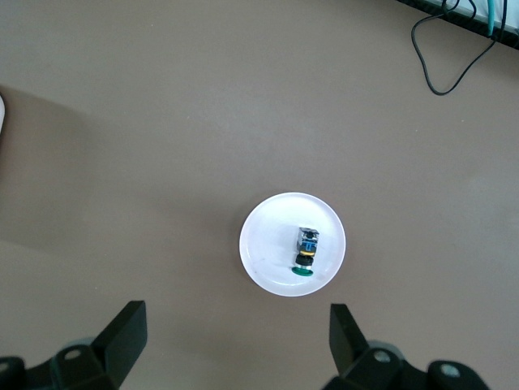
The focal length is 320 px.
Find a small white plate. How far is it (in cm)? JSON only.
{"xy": [271, 227], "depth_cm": 55.8}
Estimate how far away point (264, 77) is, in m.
0.540
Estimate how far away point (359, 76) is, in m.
0.543
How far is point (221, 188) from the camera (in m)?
0.556
